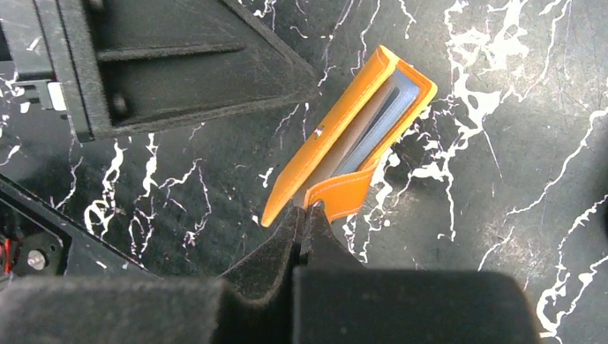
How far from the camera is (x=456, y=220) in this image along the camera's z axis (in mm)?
240

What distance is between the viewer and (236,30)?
0.136 metres

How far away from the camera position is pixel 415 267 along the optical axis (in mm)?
255

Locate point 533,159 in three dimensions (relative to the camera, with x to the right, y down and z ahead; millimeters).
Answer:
(136, -8, 218)

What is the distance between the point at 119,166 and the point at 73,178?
55mm

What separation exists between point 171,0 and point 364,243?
19.4 cm

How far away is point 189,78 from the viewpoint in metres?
0.134

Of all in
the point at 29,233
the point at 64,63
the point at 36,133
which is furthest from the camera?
the point at 29,233

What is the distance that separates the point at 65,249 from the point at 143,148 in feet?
0.460

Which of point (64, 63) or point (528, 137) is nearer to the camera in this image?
point (64, 63)

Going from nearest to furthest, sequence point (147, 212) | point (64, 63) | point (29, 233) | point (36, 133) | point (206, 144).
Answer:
point (64, 63) → point (206, 144) → point (147, 212) → point (36, 133) → point (29, 233)

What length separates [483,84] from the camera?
0.719 ft

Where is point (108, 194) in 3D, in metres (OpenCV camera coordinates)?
(-0.166, 0.019, 0.336)

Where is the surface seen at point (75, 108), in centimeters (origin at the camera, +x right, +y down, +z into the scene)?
(-6.5, -1.8, 11.2)

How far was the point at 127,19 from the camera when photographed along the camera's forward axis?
12.1 cm

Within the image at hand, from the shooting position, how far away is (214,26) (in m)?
0.133

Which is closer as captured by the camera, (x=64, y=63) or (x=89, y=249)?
(x=64, y=63)

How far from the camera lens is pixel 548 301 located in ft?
0.755

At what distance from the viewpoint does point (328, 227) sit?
0.382 ft

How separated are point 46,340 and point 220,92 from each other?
118 millimetres

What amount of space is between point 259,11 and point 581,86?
20.1 cm

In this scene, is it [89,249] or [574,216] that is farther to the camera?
[89,249]

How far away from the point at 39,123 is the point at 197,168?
0.163 metres
